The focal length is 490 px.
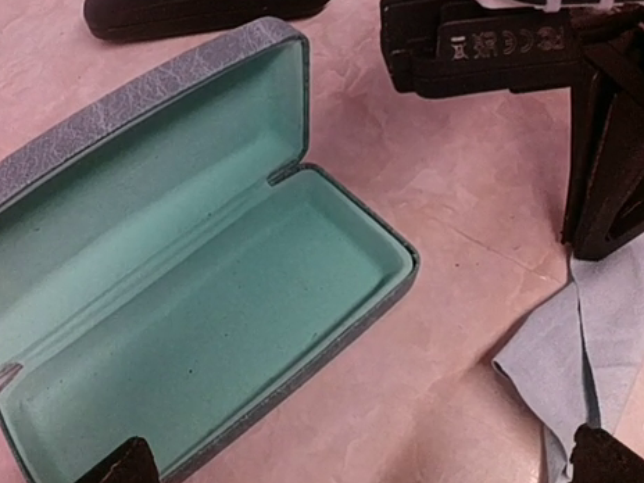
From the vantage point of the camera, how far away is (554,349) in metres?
0.159

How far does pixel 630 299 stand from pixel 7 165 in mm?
228

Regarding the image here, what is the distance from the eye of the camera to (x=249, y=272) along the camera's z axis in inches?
7.44

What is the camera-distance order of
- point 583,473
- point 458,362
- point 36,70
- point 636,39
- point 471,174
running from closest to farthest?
point 583,473, point 636,39, point 458,362, point 471,174, point 36,70

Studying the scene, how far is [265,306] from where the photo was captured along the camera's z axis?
0.182 m

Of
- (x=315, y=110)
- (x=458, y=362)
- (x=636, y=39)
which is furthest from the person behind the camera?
(x=315, y=110)

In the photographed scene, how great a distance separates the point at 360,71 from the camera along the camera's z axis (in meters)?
0.250

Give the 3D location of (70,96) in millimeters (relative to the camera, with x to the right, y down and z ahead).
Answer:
(-149, -83, 253)

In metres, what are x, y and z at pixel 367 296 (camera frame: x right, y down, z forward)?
(0.017, 0.021, 0.182)

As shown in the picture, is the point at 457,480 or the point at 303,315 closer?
the point at 457,480

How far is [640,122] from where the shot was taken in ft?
0.395

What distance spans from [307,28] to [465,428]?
231 mm

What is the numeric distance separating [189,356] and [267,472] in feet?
0.166

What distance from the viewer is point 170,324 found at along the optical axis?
179mm

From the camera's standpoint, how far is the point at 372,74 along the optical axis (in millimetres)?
249

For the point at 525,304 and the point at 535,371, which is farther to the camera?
the point at 525,304

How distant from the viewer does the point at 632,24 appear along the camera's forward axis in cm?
11.1

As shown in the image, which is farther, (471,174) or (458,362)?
(471,174)

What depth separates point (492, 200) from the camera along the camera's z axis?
205 mm

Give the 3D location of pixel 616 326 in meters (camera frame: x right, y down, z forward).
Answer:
(0.118, 0.036, 0.171)

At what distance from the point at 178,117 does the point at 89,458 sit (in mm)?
124

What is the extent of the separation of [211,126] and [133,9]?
0.150 meters

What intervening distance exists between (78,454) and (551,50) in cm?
20.0
